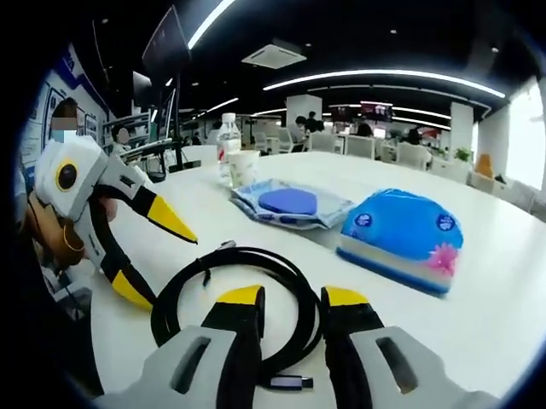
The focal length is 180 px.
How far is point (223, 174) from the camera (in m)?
0.406
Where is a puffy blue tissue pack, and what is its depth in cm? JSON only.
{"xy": [398, 234], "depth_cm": 15.0}
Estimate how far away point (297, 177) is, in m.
0.500
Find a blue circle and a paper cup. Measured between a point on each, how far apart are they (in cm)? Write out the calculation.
Blue circle: pixel (363, 221), depth ≈ 17.2 cm
Paper cup: pixel (243, 161), depth ≈ 35.4 cm
Gap in the image plane ≈ 19.9 cm
Depth gap = 35.4 - 17.2 = 18.2 cm
Distance = √(gap in the image plane² + depth gap²) = √(19.9² + 18.2²) = 27.0 cm
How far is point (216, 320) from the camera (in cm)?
6.9
